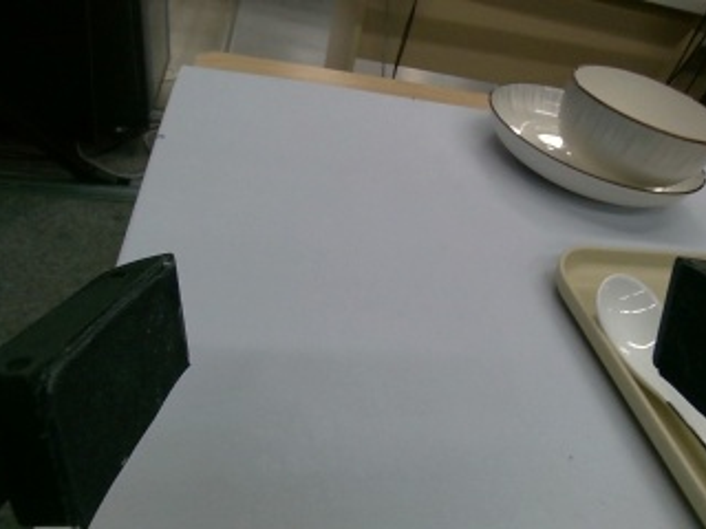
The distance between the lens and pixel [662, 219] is 36.0 cm.
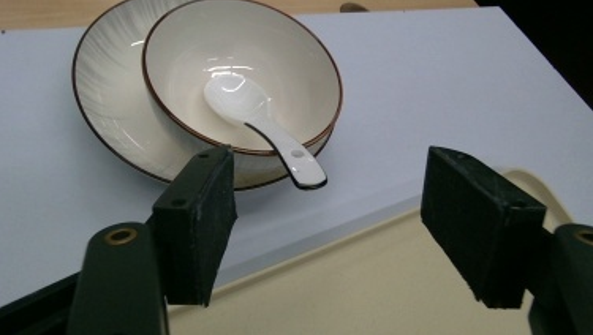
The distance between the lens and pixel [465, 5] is 50.3 cm.
